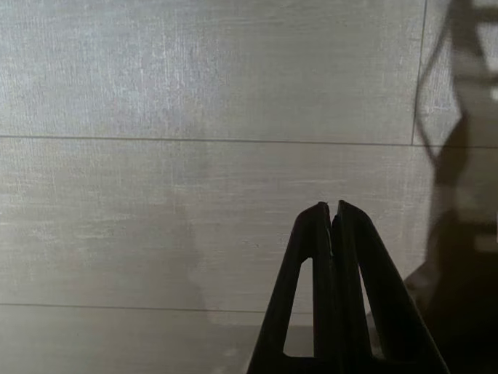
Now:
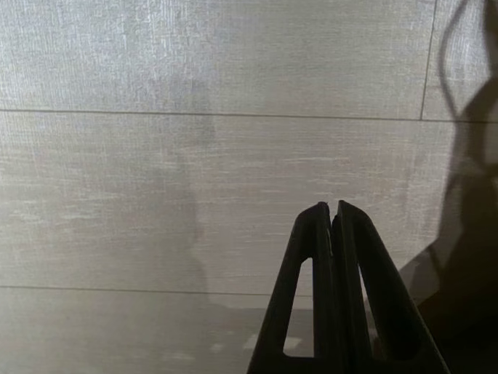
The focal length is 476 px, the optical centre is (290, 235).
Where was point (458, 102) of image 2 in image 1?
[445, 129]
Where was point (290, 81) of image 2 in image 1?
[291, 110]
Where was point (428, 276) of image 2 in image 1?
[422, 292]
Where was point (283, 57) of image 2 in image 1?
[285, 88]
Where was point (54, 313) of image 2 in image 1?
[64, 331]
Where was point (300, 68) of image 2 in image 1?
[300, 98]
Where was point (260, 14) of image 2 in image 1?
[264, 50]
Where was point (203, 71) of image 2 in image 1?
[212, 101]
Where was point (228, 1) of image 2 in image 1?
[236, 39]
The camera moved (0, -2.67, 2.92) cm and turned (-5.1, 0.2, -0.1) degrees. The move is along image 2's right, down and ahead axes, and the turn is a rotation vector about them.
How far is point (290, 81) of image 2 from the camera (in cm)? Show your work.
Match in image 1: (291, 110)
Lens distortion: small
Corrected for the turn = (291, 110) rotated by (5.1, -0.2, 0.1) degrees = (290, 63)
Parallax in y = 63 − 81 = -18 px
Pixels from centre = 63 − 235 = -172 px
Depth = (focal length × move down − pixels from centre × move ahead) ÷ parallax = (476 × (-2.67) − (-172) × 2.92) ÷ (-18) = (-1270.92 − (-502.24)) ÷ (-18) = -768.68 ÷ (-18) = 42.7 cm
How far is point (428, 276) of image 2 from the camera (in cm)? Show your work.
Match in image 1: (422, 292)
Lens distortion: small
Corrected for the turn = (422, 292) rotated by (5.1, -0.2, 0.1) degrees = (419, 250)
Parallax in y = 250 − 276 = -26 px
Pixels from centre = 250 − 235 = 15 px
Depth = (focal length × move down − pixels from centre × move ahead) ÷ parallax = (476 × (-2.67) − 15 × 2.92) ÷ (-26) = (-1270.92 − 43.8) ÷ (-26) = -1314.72 ÷ (-26) = 50.6 cm
